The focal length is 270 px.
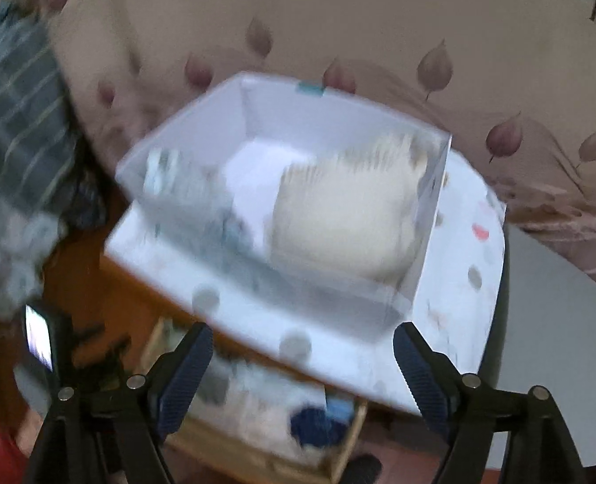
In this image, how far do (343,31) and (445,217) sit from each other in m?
0.306

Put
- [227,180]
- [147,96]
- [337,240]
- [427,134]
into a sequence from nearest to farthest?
[337,240]
[427,134]
[227,180]
[147,96]

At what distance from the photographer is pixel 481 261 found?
0.300 metres

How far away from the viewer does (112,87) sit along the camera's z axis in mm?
473

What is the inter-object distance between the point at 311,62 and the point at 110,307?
887 mm

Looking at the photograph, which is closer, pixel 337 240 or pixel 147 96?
pixel 337 240

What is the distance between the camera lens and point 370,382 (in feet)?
0.732

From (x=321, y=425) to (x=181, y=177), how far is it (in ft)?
1.294

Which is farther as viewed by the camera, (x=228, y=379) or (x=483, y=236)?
(x=228, y=379)

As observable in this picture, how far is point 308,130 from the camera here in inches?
13.73

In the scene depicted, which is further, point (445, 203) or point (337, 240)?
point (445, 203)

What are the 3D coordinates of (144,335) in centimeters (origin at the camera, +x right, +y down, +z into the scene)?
(-46.1, 27.6, 69.2)

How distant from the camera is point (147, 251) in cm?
29.6

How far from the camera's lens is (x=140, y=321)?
2.343ft

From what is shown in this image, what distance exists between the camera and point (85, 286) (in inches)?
29.97

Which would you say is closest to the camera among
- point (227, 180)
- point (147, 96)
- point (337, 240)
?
point (337, 240)

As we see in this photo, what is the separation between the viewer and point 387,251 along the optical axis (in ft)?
0.681

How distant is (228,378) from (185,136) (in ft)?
1.246

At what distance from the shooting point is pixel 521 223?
1.243 ft

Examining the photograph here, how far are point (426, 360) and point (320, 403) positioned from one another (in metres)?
0.363

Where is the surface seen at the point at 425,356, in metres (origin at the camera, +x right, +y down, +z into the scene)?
(0.044, 0.039, 0.081)

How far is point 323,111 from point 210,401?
47.7 cm

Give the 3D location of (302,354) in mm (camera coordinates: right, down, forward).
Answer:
(4, 104, 238)
